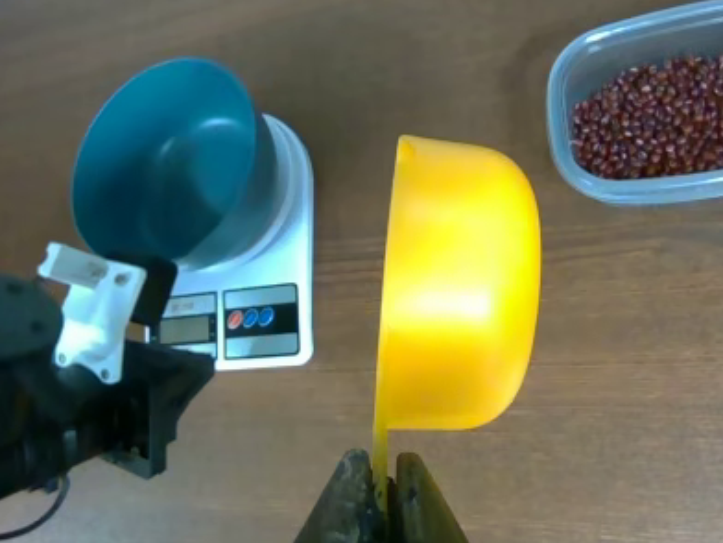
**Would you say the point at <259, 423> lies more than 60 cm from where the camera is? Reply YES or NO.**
NO

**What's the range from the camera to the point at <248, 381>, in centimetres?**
About 49.0 cm from the camera.

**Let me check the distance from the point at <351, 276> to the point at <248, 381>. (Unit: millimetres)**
120 mm

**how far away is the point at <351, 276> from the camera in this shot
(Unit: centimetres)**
That's 47.8 cm.

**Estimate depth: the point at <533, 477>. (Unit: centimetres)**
Estimated at 39.0 cm.

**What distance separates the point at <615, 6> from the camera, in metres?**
The depth is 0.450 m.

